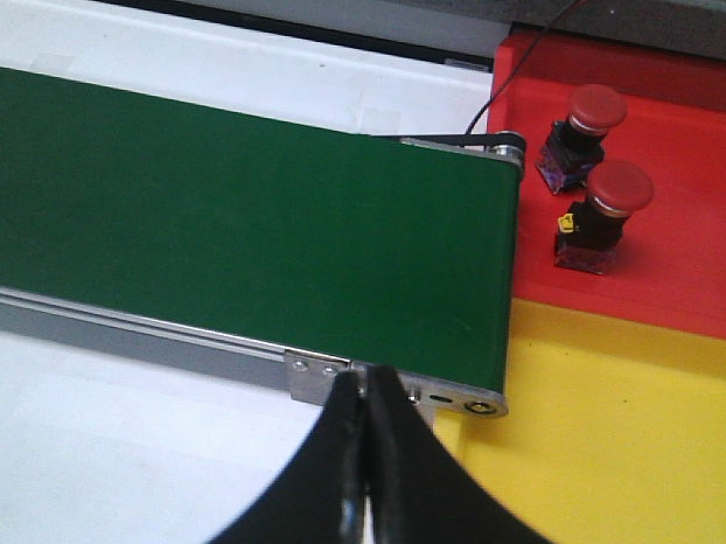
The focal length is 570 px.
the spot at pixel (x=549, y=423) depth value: 0.345 m
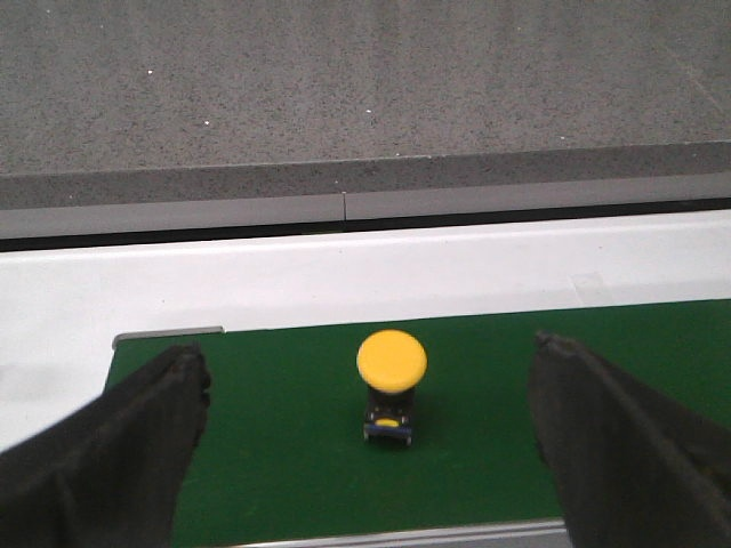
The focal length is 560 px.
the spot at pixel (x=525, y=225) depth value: 0.580 m
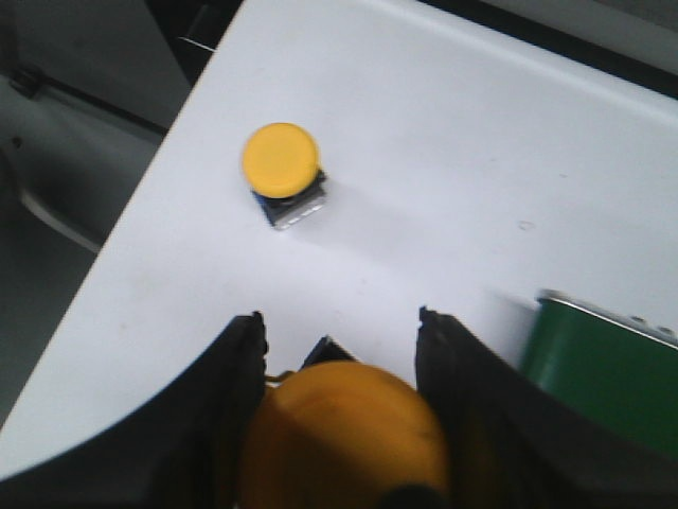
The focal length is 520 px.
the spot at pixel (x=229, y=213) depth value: 0.322 m
